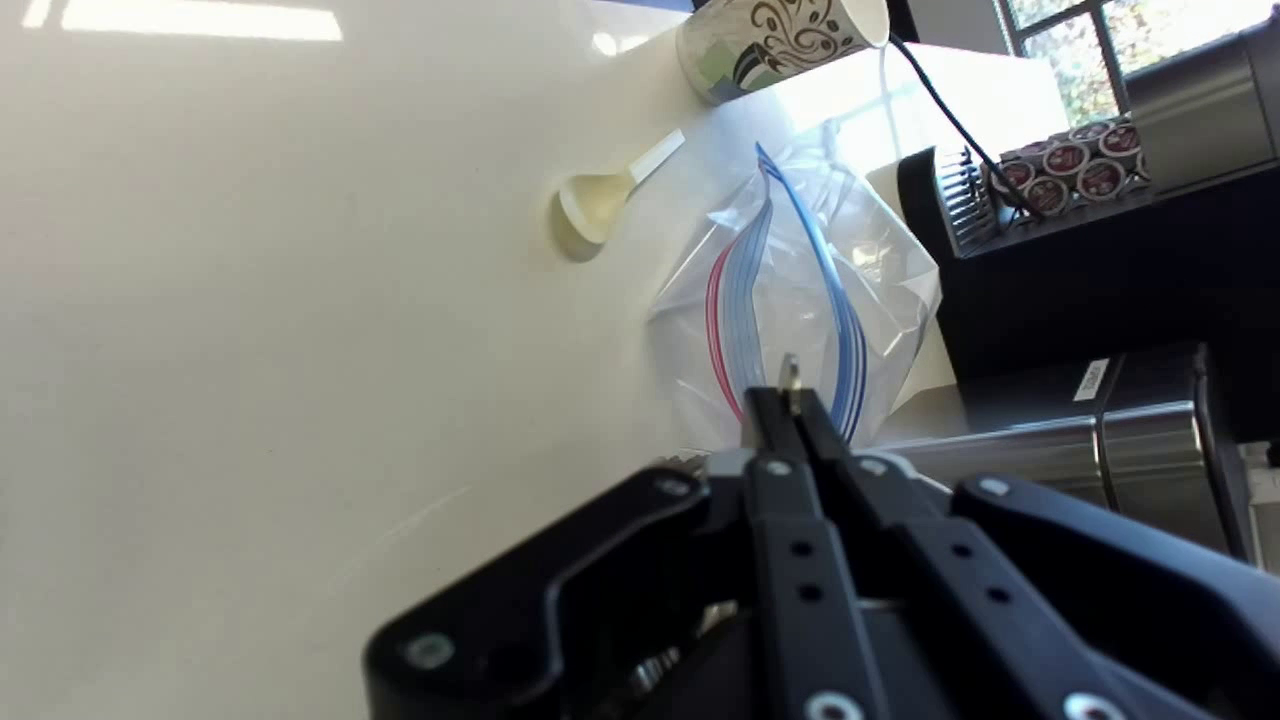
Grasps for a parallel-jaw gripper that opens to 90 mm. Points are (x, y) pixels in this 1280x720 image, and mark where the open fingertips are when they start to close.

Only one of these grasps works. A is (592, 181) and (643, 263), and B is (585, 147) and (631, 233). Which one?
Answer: B

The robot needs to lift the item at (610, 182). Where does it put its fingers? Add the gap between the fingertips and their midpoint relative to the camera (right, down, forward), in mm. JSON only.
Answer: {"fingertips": [[569, 156], [620, 253]], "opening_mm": 56, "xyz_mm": [-26, -82, 381]}

